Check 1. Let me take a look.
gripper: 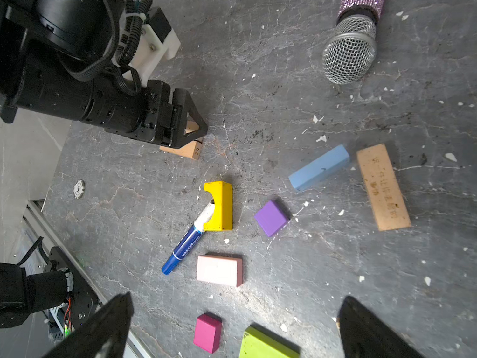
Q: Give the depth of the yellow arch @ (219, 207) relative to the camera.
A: That's 10.4 inches.
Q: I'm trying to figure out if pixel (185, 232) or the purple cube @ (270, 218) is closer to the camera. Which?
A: The purple cube @ (270, 218) is in front.
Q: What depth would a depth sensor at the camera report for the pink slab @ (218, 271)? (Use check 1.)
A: About 10.4 inches.
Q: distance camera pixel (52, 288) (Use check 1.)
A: It's about 15.3 inches away.
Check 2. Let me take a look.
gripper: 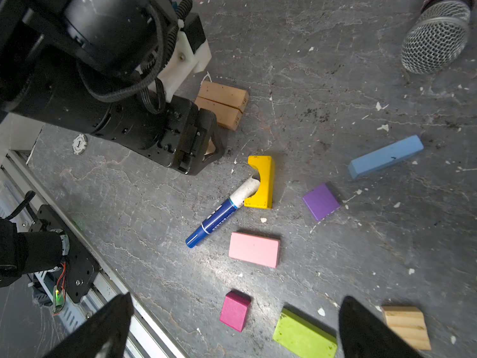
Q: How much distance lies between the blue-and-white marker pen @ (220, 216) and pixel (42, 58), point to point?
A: It comes to 8.1 inches.
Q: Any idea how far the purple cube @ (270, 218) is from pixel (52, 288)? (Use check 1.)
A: Estimated: 17.1 inches.
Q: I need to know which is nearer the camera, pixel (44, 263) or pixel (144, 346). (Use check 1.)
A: Closer: pixel (144, 346)
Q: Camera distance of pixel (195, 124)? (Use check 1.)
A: It's about 12.4 inches away.
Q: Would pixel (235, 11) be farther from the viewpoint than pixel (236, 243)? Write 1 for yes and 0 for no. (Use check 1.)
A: 1
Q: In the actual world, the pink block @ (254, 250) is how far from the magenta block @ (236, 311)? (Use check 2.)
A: It's about 2.8 inches.
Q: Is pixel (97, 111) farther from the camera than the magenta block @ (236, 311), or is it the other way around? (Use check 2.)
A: Looks like the magenta block @ (236, 311).
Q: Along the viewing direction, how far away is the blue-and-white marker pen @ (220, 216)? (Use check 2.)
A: It's 10.7 inches away.
